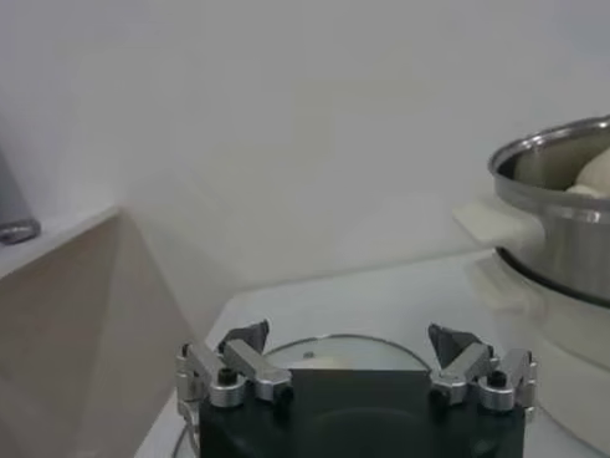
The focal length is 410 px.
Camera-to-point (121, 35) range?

Close to 66.7 cm.

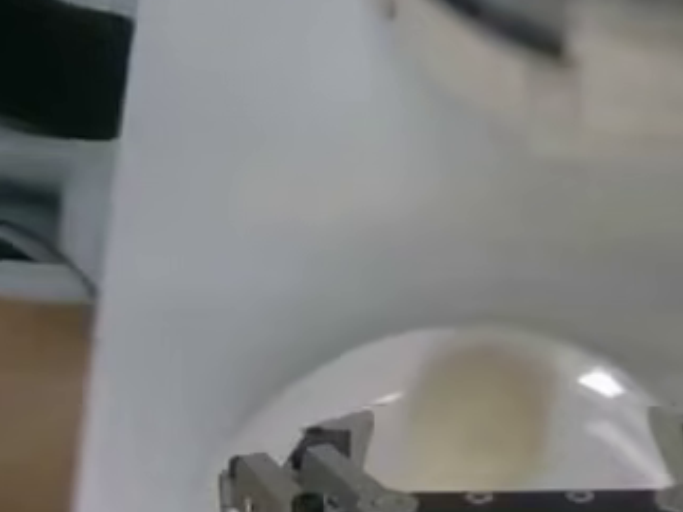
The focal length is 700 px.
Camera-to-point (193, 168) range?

Close to 44.6 cm.

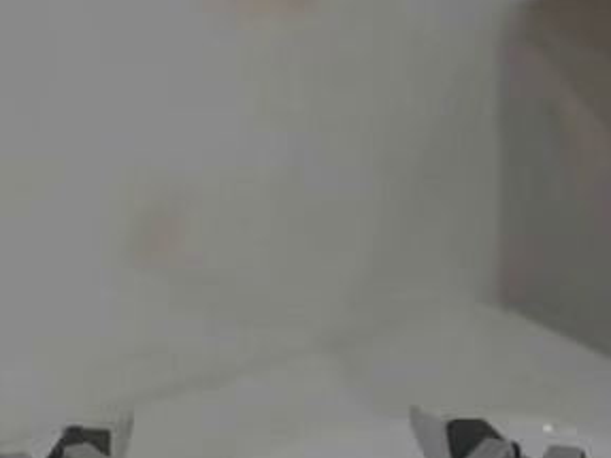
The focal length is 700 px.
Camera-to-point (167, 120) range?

Close to 57.0 cm.

